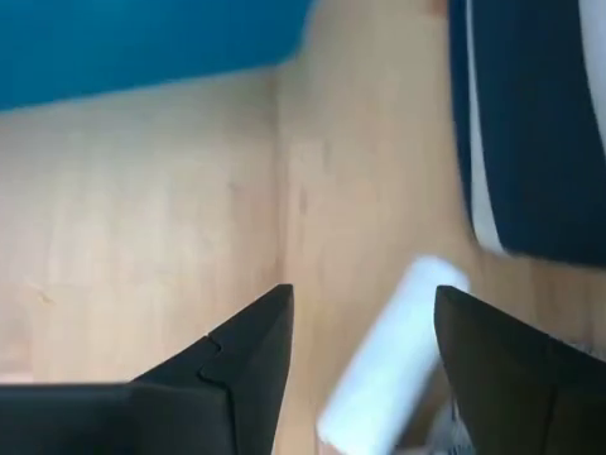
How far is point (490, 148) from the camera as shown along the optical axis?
168 millimetres

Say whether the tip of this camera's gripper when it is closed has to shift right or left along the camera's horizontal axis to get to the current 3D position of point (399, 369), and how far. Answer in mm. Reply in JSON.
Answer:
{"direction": "right", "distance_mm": 21}

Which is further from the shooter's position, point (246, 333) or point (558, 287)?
point (558, 287)

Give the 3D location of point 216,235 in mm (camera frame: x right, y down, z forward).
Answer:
(-35, 3, 171)

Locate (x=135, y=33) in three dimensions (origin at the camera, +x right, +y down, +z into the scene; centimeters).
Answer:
(-5.4, -6.3, 13.6)

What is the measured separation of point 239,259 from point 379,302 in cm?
6.1

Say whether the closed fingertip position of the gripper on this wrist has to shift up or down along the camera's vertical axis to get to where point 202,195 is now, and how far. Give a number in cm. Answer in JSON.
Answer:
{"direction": "up", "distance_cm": 3.2}

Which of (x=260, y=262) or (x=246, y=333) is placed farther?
(x=260, y=262)

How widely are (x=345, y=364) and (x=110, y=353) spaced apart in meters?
0.09

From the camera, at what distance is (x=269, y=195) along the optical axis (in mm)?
175

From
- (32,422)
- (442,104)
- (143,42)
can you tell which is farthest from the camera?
(442,104)

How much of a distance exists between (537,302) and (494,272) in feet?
0.08

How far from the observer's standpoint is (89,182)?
0.565 ft

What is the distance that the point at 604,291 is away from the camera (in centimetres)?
17.5

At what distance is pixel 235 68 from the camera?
0.589 ft

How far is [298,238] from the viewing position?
0.17 meters

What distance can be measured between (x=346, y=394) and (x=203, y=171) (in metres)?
0.11

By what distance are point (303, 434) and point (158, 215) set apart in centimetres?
10.6

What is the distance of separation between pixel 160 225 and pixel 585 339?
191 millimetres

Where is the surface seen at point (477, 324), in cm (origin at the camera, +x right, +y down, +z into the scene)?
(3.5, 1.9, 7.9)

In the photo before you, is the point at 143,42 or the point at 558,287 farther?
the point at 558,287

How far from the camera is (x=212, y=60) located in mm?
166

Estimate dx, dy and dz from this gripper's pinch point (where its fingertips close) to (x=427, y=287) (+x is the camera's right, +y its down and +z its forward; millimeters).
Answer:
(35, 7, 62)

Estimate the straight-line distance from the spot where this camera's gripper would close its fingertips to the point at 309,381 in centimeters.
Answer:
7.3

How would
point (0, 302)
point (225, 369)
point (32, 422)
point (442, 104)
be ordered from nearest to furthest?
point (32, 422) → point (225, 369) → point (0, 302) → point (442, 104)

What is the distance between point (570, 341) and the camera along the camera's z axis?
0.559ft

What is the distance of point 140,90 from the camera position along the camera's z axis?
7.04 inches
